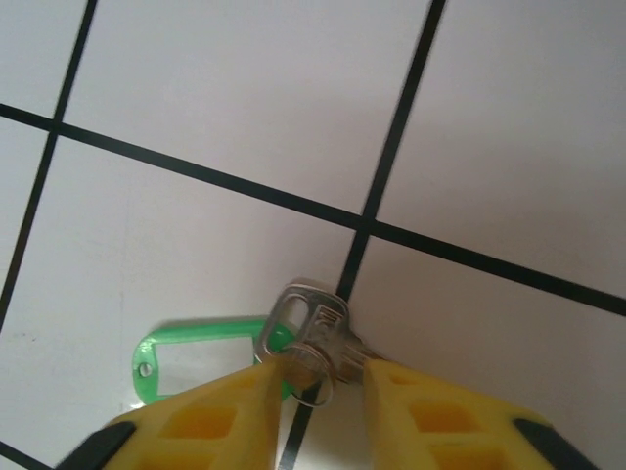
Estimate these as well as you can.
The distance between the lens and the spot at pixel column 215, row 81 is 108 mm.
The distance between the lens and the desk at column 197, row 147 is 108 mm.
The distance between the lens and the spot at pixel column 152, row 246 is 111 mm.
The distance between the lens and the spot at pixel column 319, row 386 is 99 mm.
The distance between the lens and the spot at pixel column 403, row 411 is 66 mm.
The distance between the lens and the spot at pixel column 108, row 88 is 115 mm.
